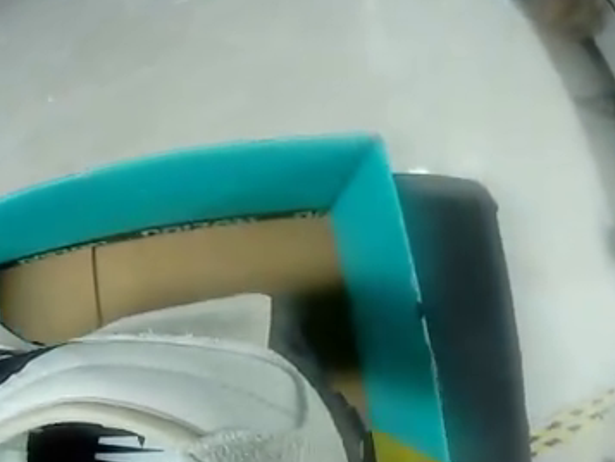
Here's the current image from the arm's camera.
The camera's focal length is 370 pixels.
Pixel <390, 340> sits 261 millimetres from the camera.
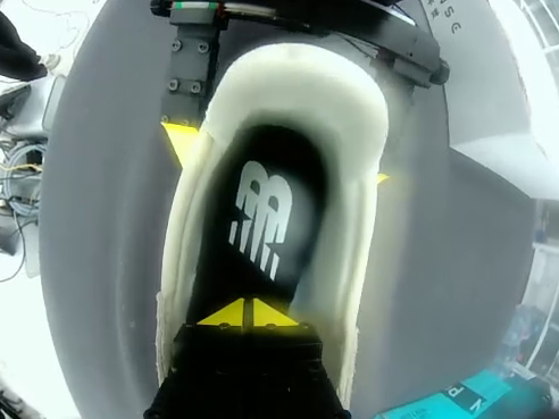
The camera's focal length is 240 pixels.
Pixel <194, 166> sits 75 millimetres from the camera.
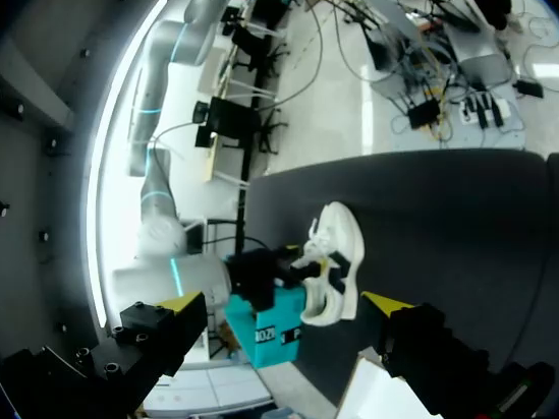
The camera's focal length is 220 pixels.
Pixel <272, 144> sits 2765 millimetres from the camera.
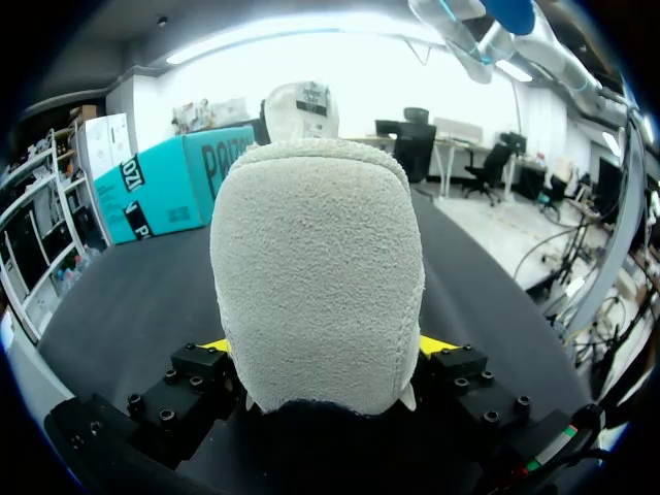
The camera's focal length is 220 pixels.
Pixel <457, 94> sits 2307 millimetres from the camera.
